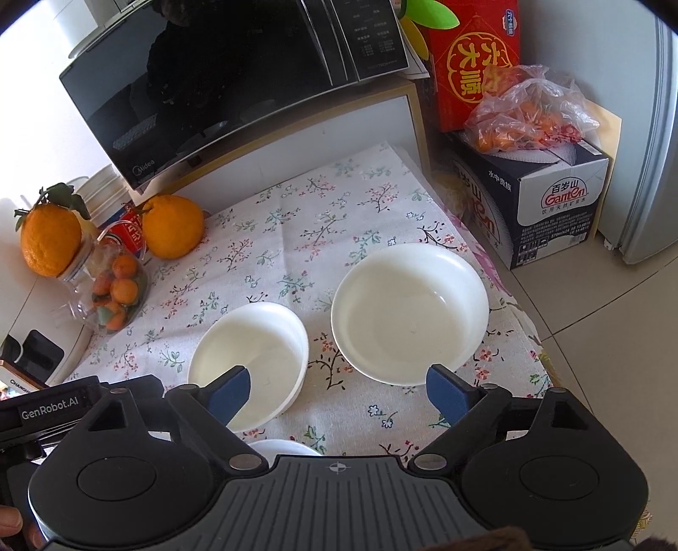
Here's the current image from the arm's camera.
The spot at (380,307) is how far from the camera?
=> Depth: 25.4cm.
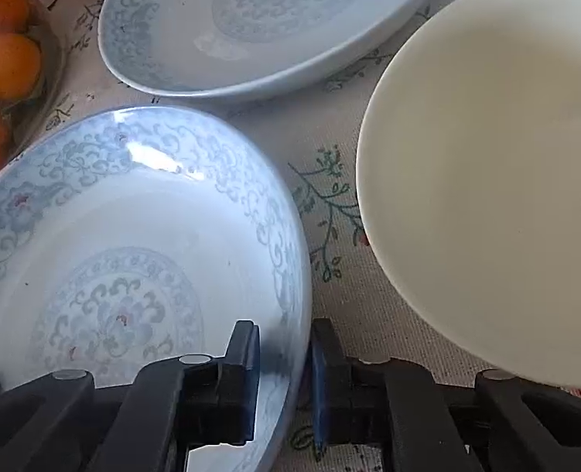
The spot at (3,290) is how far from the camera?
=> Depth: 19.9cm.
